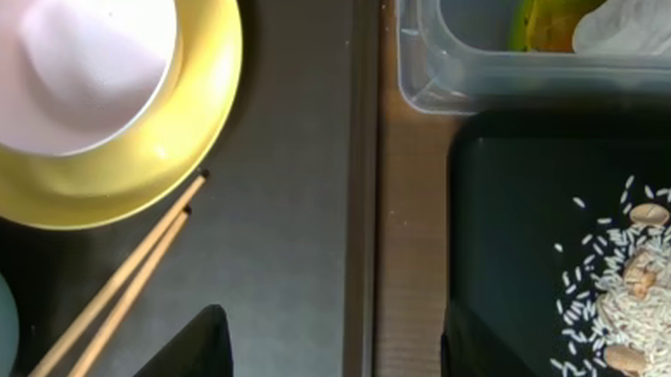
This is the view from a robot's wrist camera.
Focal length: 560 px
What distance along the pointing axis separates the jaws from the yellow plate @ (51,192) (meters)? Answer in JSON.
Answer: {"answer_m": 0.196}
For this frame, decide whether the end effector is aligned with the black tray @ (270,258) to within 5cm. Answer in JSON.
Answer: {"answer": false}
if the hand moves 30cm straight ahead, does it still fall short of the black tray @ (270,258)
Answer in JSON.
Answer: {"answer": false}
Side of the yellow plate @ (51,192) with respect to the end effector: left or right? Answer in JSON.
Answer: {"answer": "left"}
